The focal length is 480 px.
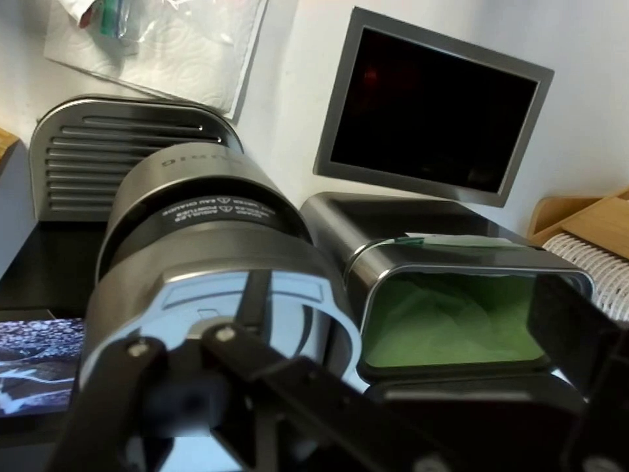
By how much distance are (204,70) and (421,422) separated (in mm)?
469

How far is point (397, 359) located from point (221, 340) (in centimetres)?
36.4

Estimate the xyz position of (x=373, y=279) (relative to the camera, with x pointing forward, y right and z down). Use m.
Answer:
(0.394, 0.049, 0.036)

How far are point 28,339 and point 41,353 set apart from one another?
1.8 centimetres

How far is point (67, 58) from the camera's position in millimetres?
451

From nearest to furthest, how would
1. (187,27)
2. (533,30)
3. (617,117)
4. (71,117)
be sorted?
(71,117) → (187,27) → (533,30) → (617,117)

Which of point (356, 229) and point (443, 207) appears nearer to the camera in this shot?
point (356, 229)

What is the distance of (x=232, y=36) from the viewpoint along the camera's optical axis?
48.7 cm

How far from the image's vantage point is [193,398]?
0.373 feet

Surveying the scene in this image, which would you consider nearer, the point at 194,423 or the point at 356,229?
the point at 194,423

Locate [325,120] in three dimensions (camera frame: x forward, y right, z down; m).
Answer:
(0.553, 0.013, -0.132)

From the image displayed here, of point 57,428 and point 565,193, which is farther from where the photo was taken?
point 565,193

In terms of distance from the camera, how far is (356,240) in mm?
449

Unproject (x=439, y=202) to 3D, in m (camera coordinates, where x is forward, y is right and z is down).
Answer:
(0.641, 0.166, -0.045)

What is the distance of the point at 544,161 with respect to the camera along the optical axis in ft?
2.228

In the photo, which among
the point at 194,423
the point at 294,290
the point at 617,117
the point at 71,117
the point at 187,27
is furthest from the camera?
the point at 617,117

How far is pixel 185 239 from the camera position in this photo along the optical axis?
19.4 cm

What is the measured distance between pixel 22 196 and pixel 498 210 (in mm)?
590

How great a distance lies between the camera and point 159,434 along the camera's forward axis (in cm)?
11.0

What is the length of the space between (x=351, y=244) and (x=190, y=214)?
24.7cm

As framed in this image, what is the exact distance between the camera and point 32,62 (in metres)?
0.447

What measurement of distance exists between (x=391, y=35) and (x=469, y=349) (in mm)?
353

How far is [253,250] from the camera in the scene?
0.190 metres
